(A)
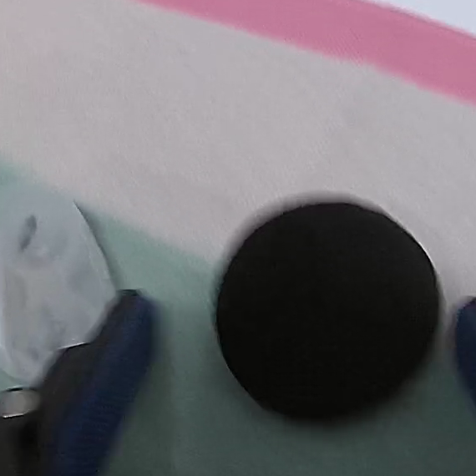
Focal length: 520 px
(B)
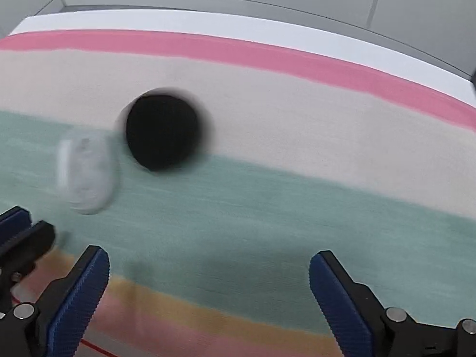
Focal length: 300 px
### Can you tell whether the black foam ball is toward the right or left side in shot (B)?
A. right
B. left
B.

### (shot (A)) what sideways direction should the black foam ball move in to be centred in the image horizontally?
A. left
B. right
A.

